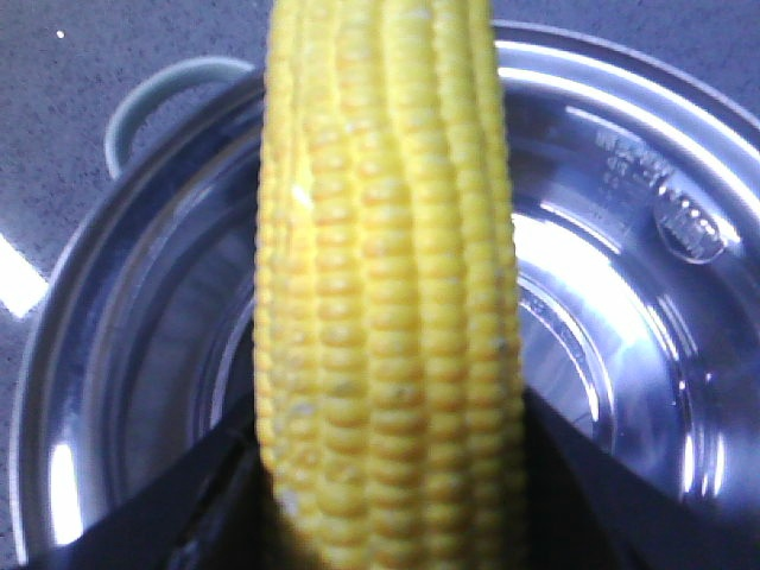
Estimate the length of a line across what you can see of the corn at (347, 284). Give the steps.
Real span ~ 4.1 cm
Opposite edges: (255, 286), (515, 281)
Span in the image = sqrt((515 - 255)**2 + (286 - 281)**2) = 260 px
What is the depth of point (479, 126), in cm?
8.8
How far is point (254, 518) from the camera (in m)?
0.07
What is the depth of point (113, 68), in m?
0.39
